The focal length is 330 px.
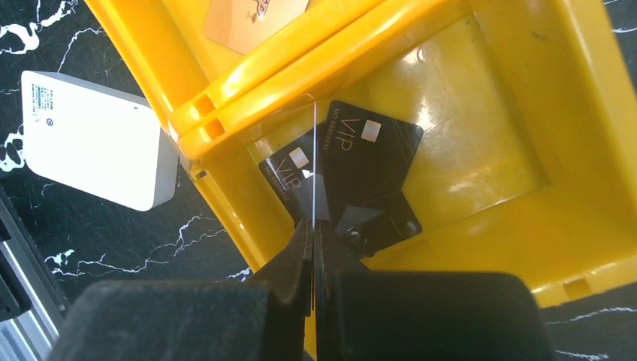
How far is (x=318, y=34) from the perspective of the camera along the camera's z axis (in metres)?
0.107

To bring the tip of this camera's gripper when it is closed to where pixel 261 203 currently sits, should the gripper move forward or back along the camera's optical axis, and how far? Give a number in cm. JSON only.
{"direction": "forward", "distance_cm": 4.5}

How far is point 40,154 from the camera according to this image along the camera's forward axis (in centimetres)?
22.2

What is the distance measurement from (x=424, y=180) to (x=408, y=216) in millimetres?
23

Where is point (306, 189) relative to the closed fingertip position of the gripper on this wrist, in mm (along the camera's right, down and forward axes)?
(0, -14, 54)

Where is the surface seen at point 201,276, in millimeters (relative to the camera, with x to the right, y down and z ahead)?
(-89, 70, 245)

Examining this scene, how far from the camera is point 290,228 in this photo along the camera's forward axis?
20.9 centimetres

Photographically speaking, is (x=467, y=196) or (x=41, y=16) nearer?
(x=467, y=196)

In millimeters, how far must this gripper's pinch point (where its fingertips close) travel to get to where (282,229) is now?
55

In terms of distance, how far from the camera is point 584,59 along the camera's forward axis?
9.6 cm

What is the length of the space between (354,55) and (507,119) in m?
0.107

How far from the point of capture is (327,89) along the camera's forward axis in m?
0.145

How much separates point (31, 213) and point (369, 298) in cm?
34.3

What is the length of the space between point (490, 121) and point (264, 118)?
4.77 inches

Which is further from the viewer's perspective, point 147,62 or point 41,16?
point 41,16

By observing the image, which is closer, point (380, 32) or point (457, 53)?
point (380, 32)

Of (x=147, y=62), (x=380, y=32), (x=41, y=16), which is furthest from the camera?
(x=41, y=16)

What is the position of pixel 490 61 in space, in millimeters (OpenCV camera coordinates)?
(87, -62, 164)

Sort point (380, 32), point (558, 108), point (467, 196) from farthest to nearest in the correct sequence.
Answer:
1. point (467, 196)
2. point (558, 108)
3. point (380, 32)

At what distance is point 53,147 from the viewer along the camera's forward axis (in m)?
0.217

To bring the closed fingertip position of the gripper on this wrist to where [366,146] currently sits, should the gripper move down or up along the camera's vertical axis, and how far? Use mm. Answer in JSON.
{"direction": "up", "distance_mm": 39}

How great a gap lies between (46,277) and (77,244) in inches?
2.27

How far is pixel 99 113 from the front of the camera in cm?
20.2

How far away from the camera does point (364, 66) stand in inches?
5.41

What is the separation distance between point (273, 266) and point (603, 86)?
11.1cm

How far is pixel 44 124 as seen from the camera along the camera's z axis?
0.703 ft

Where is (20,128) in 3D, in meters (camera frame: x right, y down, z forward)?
(-0.230, -0.043, 0.248)
